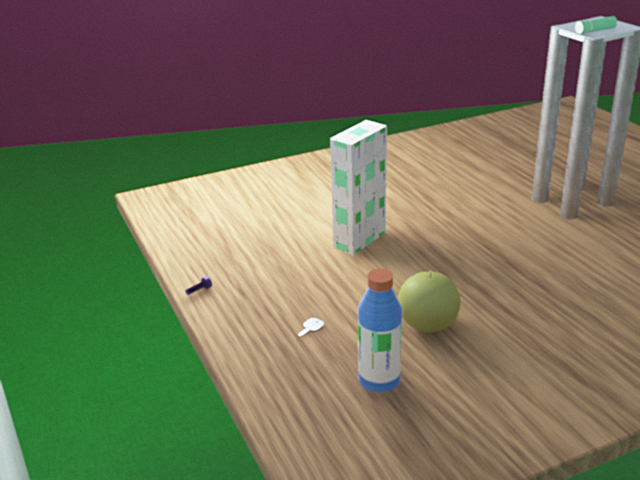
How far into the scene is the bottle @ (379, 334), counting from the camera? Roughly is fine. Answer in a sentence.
The bottle @ (379, 334) is at a depth of 0.9 m.
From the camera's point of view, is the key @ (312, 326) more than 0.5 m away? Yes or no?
yes
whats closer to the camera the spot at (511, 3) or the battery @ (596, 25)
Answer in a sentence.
When the spot at (511, 3) and the battery @ (596, 25) are compared by distance to the camera, the closer is the battery @ (596, 25).
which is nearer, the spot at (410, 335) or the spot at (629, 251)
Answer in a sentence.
Between the spot at (410, 335) and the spot at (629, 251), the one more in the foreground is the spot at (410, 335).
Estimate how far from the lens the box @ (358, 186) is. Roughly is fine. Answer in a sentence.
From where the picture was taken, the box @ (358, 186) is about 1.2 m away.
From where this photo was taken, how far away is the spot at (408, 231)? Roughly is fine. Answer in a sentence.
From where the picture was taken, the spot at (408, 231) is about 1.3 m away.
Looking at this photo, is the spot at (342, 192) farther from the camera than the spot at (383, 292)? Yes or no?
yes
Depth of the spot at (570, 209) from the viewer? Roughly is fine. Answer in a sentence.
The spot at (570, 209) is at a depth of 1.3 m.
